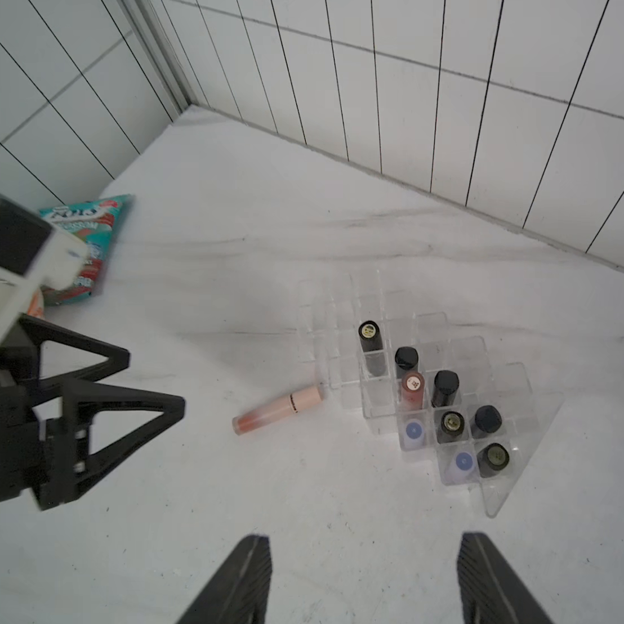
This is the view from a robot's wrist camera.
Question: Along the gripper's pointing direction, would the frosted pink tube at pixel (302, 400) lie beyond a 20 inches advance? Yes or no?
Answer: No

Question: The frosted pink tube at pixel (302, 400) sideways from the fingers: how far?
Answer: Left: 2.6 inches

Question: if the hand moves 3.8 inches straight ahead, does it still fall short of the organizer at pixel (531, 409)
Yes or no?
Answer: Yes

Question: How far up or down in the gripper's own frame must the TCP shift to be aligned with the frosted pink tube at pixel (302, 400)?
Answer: Down: 5.4 inches

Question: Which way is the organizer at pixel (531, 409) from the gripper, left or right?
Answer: Right

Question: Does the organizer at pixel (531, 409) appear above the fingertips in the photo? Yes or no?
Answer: Yes

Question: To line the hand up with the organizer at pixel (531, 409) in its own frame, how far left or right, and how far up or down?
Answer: Right: 6.3 inches / down: 5.2 inches

